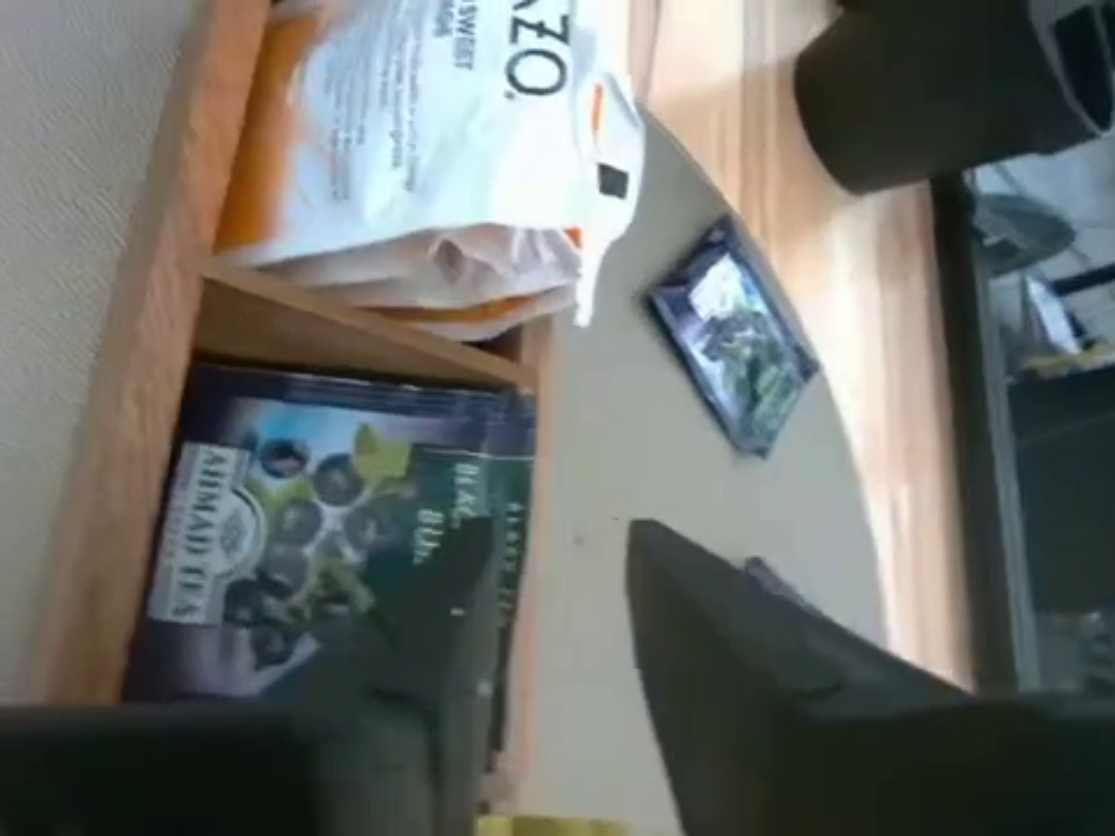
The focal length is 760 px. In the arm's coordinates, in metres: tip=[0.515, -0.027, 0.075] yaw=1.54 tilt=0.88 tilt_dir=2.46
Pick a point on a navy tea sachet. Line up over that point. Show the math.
Navy tea sachet: at (344, 558)
Spot straight below the gripper: (334, 591)
Offset right in the picture ~ -0.014 m
Offset up in the picture ~ 0.003 m
Picture right, in the arm's axes = (cos(yaw), sin(yaw)) = (cos(1.54), sin(1.54)) = (0.031, 1.000)
Picture up, in the arm's axes = (-sin(yaw), cos(yaw)) = (-1.000, 0.031)
Move = offset right * picture right + offset up * picture up = -0.014 * (0.031, 1.000) + 0.003 * (-1.000, 0.031) = (-0.003, -0.014) m
Goal = tip + move = (0.515, -0.027) + (-0.003, -0.014) = (0.512, -0.041) m
Length of the move = sqrt((-0.003)**2 + (-0.014)**2) = 0.014 m
Lined up before the move (within 0.02 m)? 0.014 < 0.02, so yes
